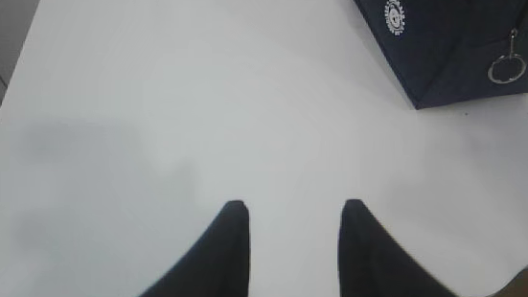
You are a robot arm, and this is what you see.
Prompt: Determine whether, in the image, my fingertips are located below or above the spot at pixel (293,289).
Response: Above.

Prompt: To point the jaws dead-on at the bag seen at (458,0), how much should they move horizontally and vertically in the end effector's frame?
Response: Right 9.9 centimetres, then up 3.5 centimetres.

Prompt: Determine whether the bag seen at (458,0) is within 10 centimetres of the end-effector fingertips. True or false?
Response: False.

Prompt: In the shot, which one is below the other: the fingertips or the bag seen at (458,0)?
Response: The fingertips.

